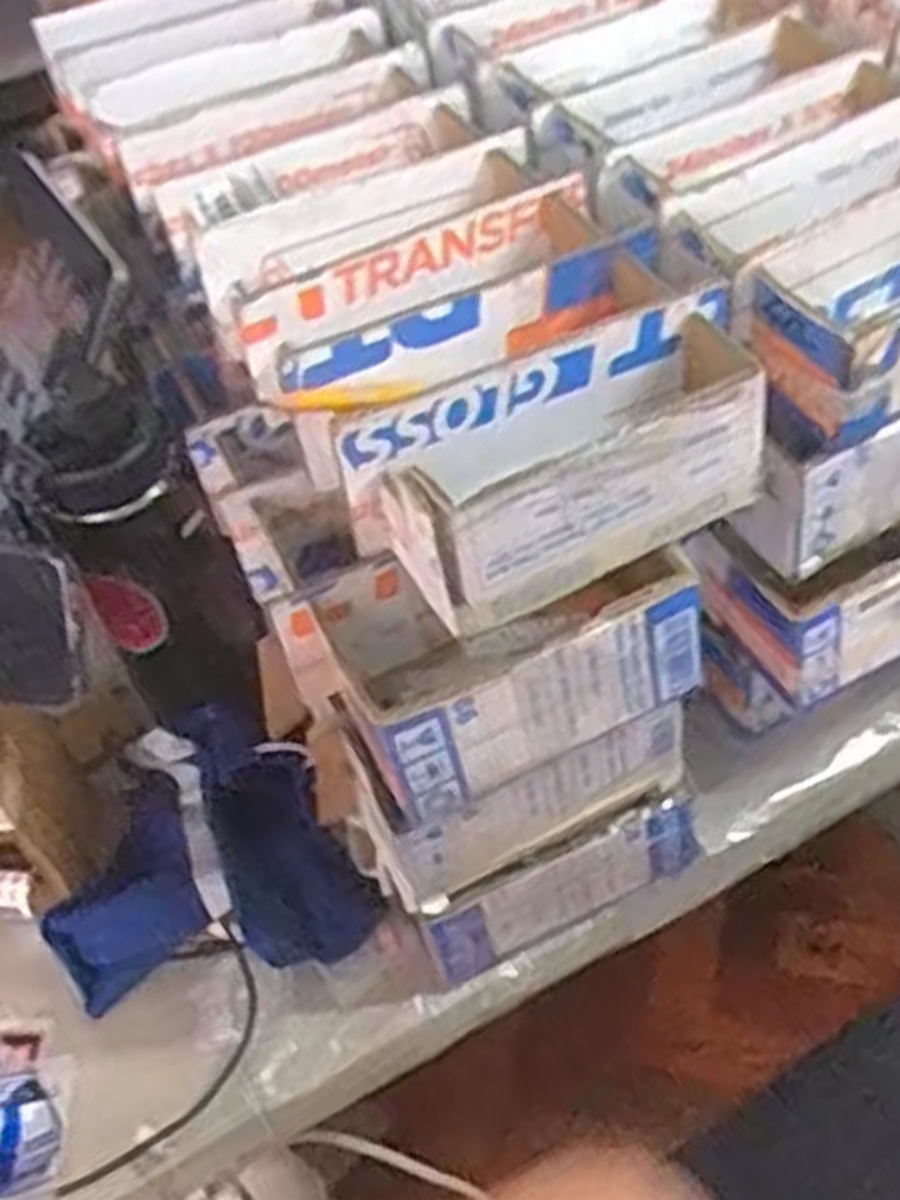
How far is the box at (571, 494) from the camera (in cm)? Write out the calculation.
Edges: (402, 569), (764, 384)
Real span ≈ 17.0 cm
Span in the image = √((764 − 402)² + (569 − 384)²) = 407 px
Focal length ≈ 1240 px
Depth = focal length × real span ÷ span in the image = 1240 × 17.0 ÷ 407 = 51.8 cm
